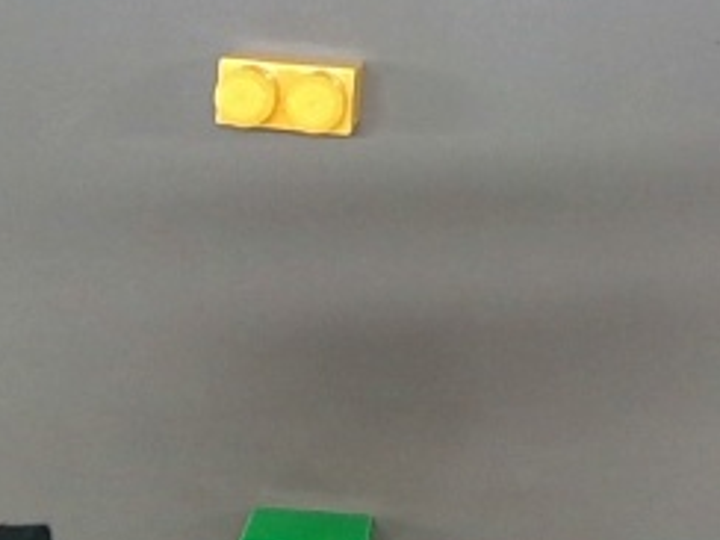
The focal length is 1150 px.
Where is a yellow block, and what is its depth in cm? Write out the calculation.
Location: (314, 98)
Edges: (216, 93), (357, 100)
Size in the image = √((357 - 216)² + (100 - 93)²) = 141 px
Real size ≈ 6.4 cm
Distance from the camera = focal length × real size / size in the image = 1150 × 6.4 / 141 = 52.2 cm
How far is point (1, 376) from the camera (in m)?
0.58
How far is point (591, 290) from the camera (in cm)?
57.7
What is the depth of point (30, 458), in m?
0.59
